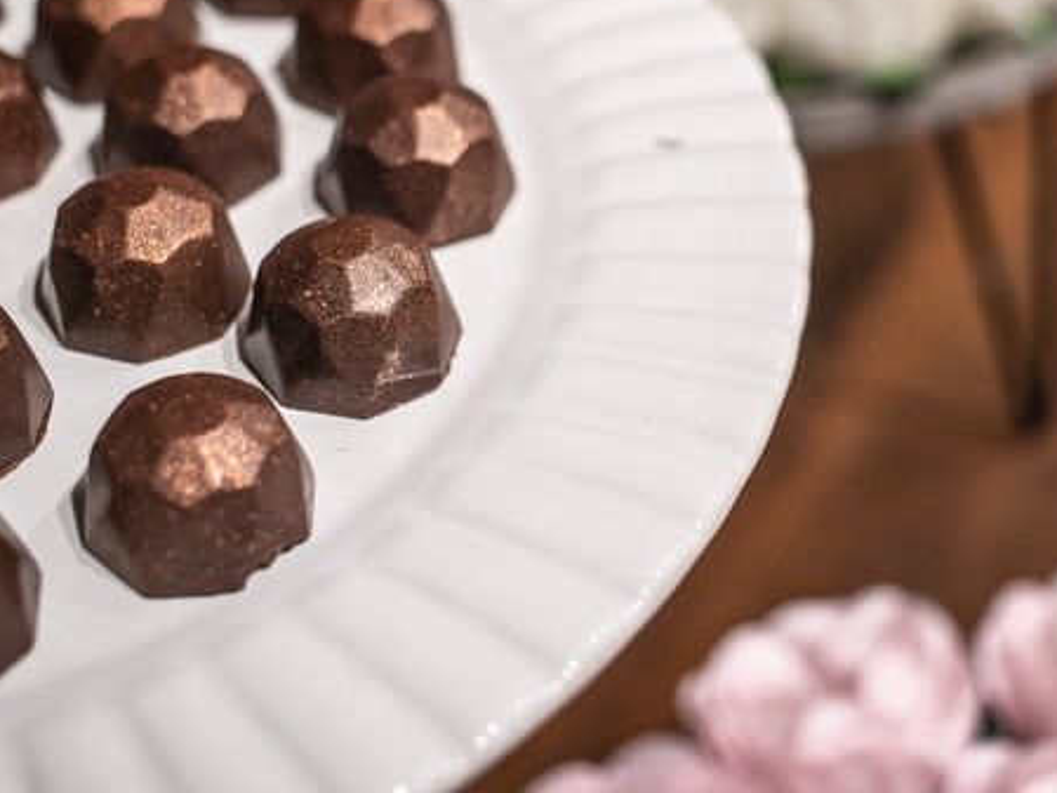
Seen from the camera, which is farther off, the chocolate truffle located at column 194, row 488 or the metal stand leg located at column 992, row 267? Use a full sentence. Of the chocolate truffle located at column 194, row 488 and the metal stand leg located at column 992, row 267, the camera is farther from the metal stand leg.
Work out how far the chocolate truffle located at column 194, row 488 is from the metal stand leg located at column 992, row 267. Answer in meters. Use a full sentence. In the real scene, the chocolate truffle located at column 194, row 488 and the metal stand leg located at column 992, row 267 are separated by 0.398 m, point to point.
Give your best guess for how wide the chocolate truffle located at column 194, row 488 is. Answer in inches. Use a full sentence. In reality, the chocolate truffle located at column 194, row 488 is 1.1 in wide.
